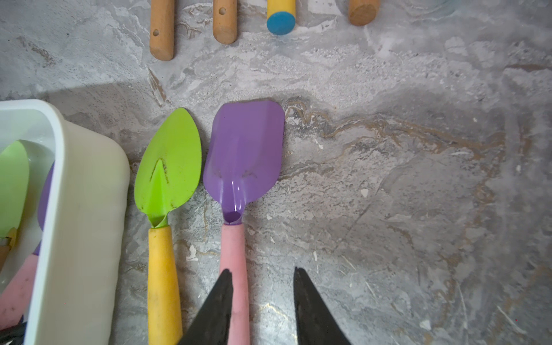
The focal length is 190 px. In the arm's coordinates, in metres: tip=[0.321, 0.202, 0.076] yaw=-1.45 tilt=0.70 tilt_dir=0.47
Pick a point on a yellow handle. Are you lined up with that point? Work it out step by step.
Yellow handle: at (164, 295)
Going straight down, the gripper lands at: (288, 252)
Error right in the picture ≈ -0.093 m
Error up in the picture ≈ -0.030 m
Picture right, in the arm's axes = (cos(yaw), sin(yaw)) = (cos(-1.45), sin(-1.45)) = (0.121, -0.993)
Picture up, in the arm's axes = (-sin(yaw), cos(yaw)) = (0.993, 0.121)
Move = error right * picture right + error up * picture up = -0.093 * (0.121, -0.993) + (-0.030) * (0.993, 0.121) = (-0.041, 0.089) m
Goal = tip + move = (0.321, 0.202) + (-0.041, 0.089) = (0.280, 0.291) m
Length of the move = sqrt((-0.041)^2 + 0.089^2) = 0.098 m
Lined up (within 0.02 m)? 0.098 >= 0.02, so no
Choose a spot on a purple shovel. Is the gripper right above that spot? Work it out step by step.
Purple shovel: at (244, 156)
Going straight down, the gripper lands at: (288, 252)
Error right in the picture ≈ -0.029 m
Error up in the picture ≈ 0.070 m
Picture right, in the arm's axes = (cos(yaw), sin(yaw)) = (cos(-1.45), sin(-1.45)) = (0.121, -0.993)
Picture up, in the arm's axes = (-sin(yaw), cos(yaw)) = (0.993, 0.121)
Move = error right * picture right + error up * picture up = -0.029 * (0.121, -0.993) + 0.070 * (0.993, 0.121) = (0.066, 0.037) m
Goal = tip + move = (0.321, 0.202) + (0.066, 0.037) = (0.387, 0.239) m
Length of the move = sqrt(0.066^2 + 0.037^2) = 0.076 m
Lined up (within 0.02 m)? 0.076 >= 0.02, so no
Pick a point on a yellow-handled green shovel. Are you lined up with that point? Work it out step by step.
Yellow-handled green shovel: at (169, 170)
Going straight down, the gripper lands at: (288, 252)
Error right in the picture ≈ -0.097 m
Error up in the picture ≈ 0.062 m
Picture right, in the arm's axes = (cos(yaw), sin(yaw)) = (cos(-1.45), sin(-1.45)) = (0.121, -0.993)
Picture up, in the arm's axes = (-sin(yaw), cos(yaw)) = (0.993, 0.121)
Move = error right * picture right + error up * picture up = -0.097 * (0.121, -0.993) + 0.062 * (0.993, 0.121) = (0.050, 0.104) m
Goal = tip + move = (0.321, 0.202) + (0.050, 0.104) = (0.371, 0.306) m
Length of the move = sqrt(0.050^2 + 0.104^2) = 0.115 m
Lined up (within 0.02 m)? 0.115 >= 0.02, so no
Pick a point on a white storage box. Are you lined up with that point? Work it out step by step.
White storage box: at (77, 271)
Going straight down, the gripper lands at: (288, 252)
Error right in the picture ≈ -0.151 m
Error up in the picture ≈ -0.012 m
Picture right, in the arm's axes = (cos(yaw), sin(yaw)) = (cos(-1.45), sin(-1.45)) = (0.121, -0.993)
Picture up, in the arm's axes = (-sin(yaw), cos(yaw)) = (0.993, 0.121)
Move = error right * picture right + error up * picture up = -0.151 * (0.121, -0.993) + (-0.012) * (0.993, 0.121) = (-0.030, 0.148) m
Goal = tip + move = (0.321, 0.202) + (-0.030, 0.148) = (0.291, 0.350) m
Length of the move = sqrt((-0.030)^2 + 0.148^2) = 0.151 m
Lined up (within 0.02 m)? 0.151 >= 0.02, so no
